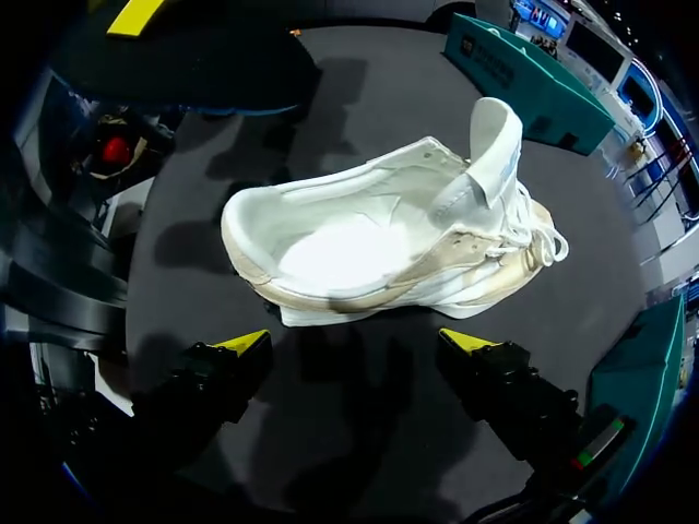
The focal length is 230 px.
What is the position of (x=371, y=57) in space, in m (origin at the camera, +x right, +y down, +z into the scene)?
(0.038, -0.430, 0.379)

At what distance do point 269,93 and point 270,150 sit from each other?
0.686ft

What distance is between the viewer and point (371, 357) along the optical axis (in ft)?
0.598

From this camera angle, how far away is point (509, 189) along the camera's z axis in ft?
0.309

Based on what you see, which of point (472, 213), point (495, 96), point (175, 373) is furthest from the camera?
point (495, 96)

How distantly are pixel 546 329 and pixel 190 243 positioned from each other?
418 millimetres

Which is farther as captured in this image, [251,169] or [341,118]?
[341,118]

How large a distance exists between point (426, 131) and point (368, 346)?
0.279 meters

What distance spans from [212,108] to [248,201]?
0.049 m

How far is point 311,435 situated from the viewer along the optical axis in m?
0.154

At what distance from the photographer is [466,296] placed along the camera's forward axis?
0.153 metres

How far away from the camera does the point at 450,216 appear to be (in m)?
0.091

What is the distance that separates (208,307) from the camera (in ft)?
0.635

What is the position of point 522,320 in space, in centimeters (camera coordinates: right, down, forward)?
(17.8, 7.3, 19.0)

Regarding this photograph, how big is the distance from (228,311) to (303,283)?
0.418 feet

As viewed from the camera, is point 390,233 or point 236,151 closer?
point 390,233

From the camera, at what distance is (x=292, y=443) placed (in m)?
0.150

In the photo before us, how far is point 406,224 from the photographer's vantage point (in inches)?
6.66

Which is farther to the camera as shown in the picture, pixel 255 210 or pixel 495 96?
pixel 495 96

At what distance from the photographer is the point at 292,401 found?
0.545ft

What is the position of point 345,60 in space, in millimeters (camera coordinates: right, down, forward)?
(-19, -406, 370)

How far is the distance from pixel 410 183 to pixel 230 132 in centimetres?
29.4

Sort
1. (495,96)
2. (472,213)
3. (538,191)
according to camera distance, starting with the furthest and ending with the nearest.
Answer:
(495,96) → (538,191) → (472,213)
